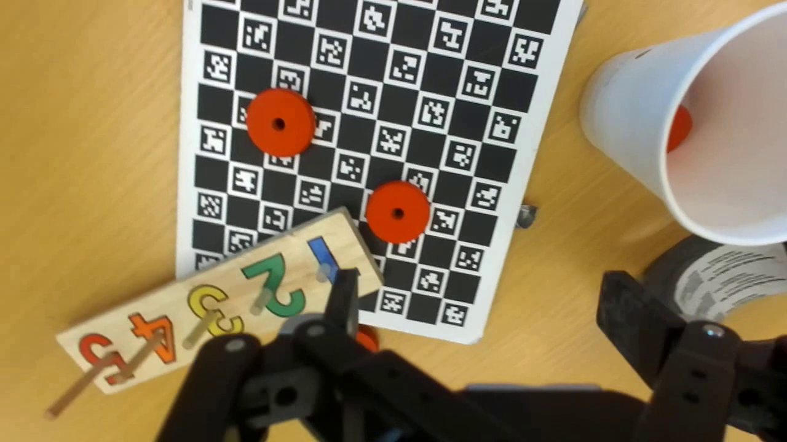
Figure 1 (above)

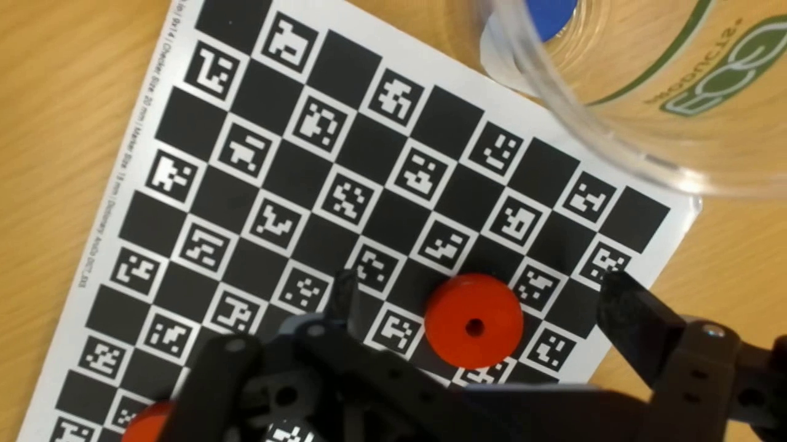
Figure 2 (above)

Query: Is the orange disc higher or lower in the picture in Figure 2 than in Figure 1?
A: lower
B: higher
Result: A
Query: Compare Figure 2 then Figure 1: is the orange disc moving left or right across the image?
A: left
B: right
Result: A
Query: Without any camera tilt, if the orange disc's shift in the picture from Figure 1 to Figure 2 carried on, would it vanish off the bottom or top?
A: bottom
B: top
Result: A
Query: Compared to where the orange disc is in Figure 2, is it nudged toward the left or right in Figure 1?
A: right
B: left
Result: B
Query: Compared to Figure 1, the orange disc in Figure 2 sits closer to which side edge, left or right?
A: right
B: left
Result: A
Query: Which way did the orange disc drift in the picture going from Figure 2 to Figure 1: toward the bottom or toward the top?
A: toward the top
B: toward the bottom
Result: A
